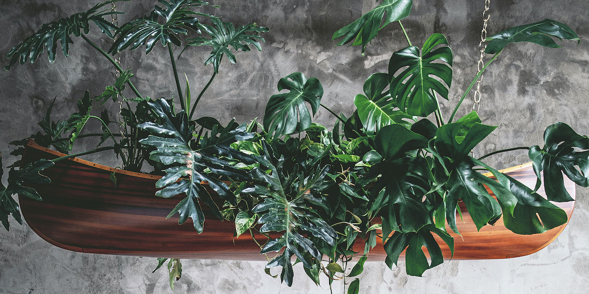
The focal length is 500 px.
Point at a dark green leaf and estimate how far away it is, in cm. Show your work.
Position in the image: (532, 35)
Edge pixels: (488, 41), (574, 32)
Size in pixels = √((574 - 488)² + (41 - 32)²) = 86 px
True size ≈ 34.7 cm
Depth = focal length × true size / size in pixels = 500 × 34.7 / 86 = 201.7 cm
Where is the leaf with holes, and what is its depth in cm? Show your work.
Position in the image: (193, 162)
Edge pixels: (156, 101), (221, 216)
Size in pixels = √((221 - 156)² + (216 - 101)²) = 132 px
True size ≈ 48.1 cm
Depth = focal length × true size / size in pixels = 500 × 48.1 / 132 = 182.2 cm
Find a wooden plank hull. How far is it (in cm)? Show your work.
Position in the image: (155, 235)
Edge pixels: (23, 207), (551, 240)
Size in pixels = √((551 - 23)² + (240 - 207)²) = 529 px
True size ≈ 213.5 cm
Depth = focal length × true size / size in pixels = 500 × 213.5 / 529 = 201.8 cm
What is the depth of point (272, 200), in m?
1.862
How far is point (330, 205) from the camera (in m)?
1.914
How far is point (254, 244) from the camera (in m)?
2.075
